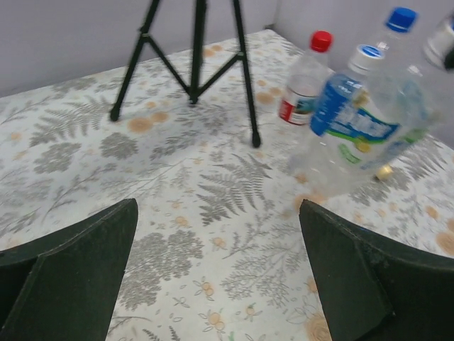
Compute the depth of the bottle located at column 309, row 72 in camera coordinates. Estimated at 17.1 inches.
would the red cap located at column 322, row 38 be more than 2.4 inches across no
between the red cap located at column 322, row 38 and the blue cap located at column 402, row 18 which is further from camera Farther: the red cap
In three-dimensional space, how far apart are the red cap located at column 322, row 38 and the bottle located at column 309, row 72? Roughly 2.0 inches.
